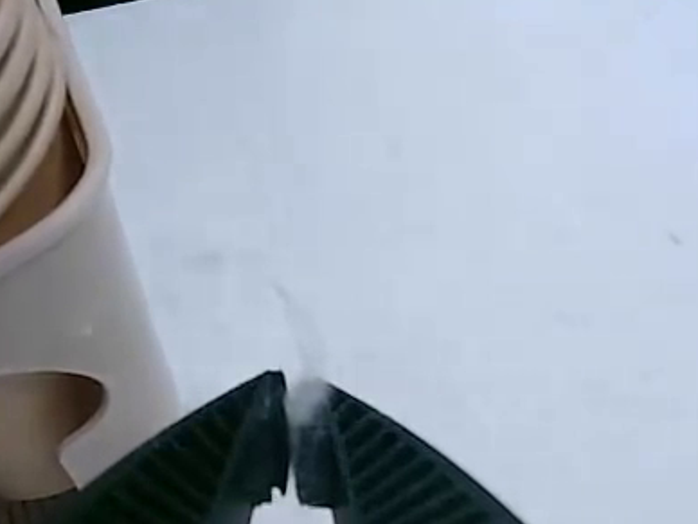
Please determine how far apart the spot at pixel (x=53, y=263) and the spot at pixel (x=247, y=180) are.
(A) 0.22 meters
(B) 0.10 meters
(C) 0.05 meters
(A) 0.22 meters

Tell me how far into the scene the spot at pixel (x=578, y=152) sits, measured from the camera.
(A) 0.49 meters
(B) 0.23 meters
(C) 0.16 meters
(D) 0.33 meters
(D) 0.33 meters

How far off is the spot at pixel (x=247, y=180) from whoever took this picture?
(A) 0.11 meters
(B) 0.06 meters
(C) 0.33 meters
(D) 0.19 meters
(C) 0.33 meters

